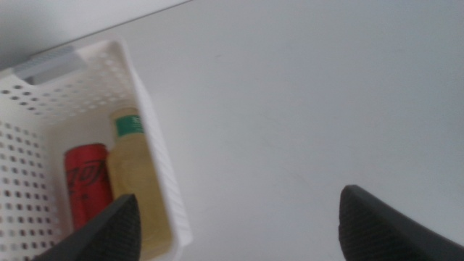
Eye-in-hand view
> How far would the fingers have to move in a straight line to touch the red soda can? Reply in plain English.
roughly 12.9 inches
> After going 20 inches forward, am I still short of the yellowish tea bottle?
No.
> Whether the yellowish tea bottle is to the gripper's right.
No.
